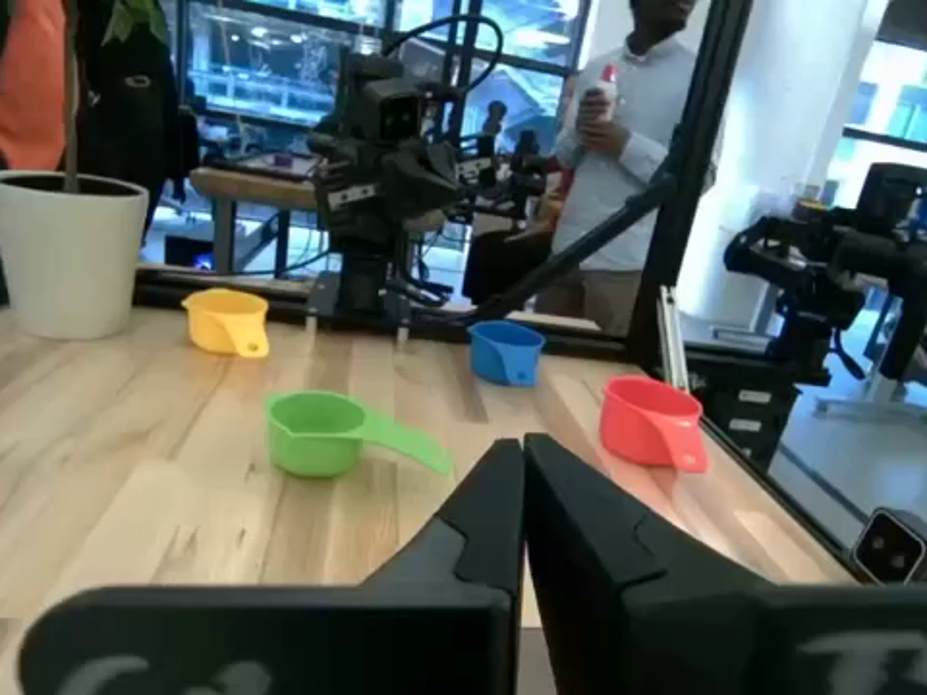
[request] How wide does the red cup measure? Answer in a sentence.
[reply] My estimate is 3.3 in.
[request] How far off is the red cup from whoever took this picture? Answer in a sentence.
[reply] The camera is 20.7 in from the red cup.
